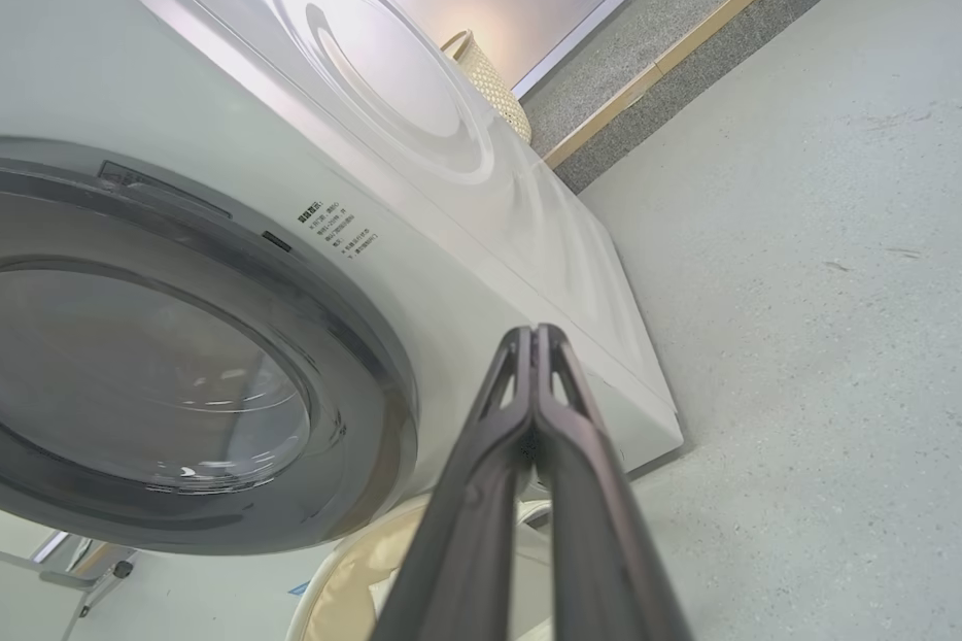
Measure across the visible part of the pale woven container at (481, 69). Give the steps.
Actual span ≈ 24.2 cm
Endpoints: (452, 36), (530, 124)
Apparent span = √((530 - 452)² + (124 - 36)²) = 118 px
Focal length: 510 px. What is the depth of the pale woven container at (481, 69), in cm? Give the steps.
Distance from the camera = focal length · actual span / apparent span = 510 · 24.2 / 118 = 104.6 cm
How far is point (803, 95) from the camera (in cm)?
85.7
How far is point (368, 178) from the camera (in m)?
0.360
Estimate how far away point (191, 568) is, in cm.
136.9
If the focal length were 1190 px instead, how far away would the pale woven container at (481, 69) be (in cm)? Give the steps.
Distance from the camera = focal length · actual span / apparent span = 1190 · 24.2 / 118 = 244.1 cm
